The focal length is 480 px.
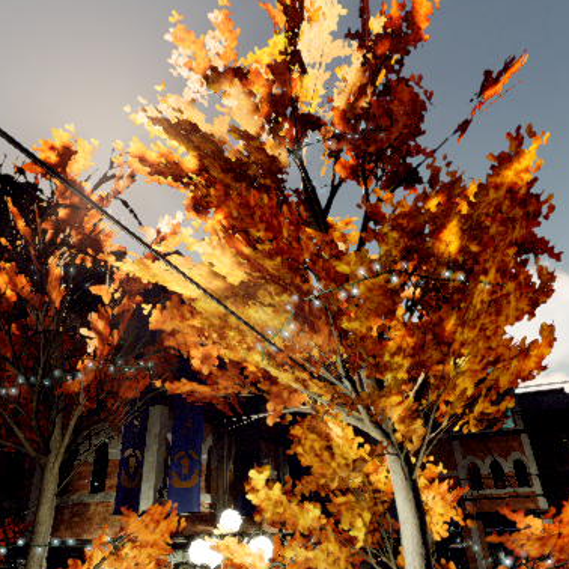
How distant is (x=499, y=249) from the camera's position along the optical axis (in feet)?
14.4

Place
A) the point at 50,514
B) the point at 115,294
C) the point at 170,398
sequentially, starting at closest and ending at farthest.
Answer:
the point at 50,514, the point at 115,294, the point at 170,398

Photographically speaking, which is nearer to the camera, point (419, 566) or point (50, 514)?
point (419, 566)

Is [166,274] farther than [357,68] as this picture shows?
No

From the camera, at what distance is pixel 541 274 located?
5346 mm

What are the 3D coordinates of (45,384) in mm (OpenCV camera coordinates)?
(-3598, 1477, 7347)

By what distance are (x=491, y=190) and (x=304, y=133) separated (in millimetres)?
2383

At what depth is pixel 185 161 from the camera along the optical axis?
538cm

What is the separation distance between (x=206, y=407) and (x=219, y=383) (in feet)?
21.9

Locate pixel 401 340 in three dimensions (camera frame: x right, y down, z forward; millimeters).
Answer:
(1024, 477, 4305)

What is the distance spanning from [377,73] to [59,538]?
11120mm

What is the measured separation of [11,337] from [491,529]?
2231 cm

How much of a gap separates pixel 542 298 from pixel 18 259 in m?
8.07

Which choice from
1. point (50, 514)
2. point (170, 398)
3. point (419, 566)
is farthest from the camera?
point (170, 398)

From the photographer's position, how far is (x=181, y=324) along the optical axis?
601 cm

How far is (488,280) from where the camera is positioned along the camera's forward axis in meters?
4.49

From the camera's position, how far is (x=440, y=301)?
17.1 ft

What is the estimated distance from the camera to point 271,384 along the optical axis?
5358 millimetres

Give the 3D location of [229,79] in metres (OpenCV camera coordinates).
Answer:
(-0.61, -2.30, 5.19)

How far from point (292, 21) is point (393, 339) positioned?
4090 mm

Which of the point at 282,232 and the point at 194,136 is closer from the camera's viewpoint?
the point at 282,232

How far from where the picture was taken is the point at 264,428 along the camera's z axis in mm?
16278

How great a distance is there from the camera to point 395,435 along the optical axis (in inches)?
187
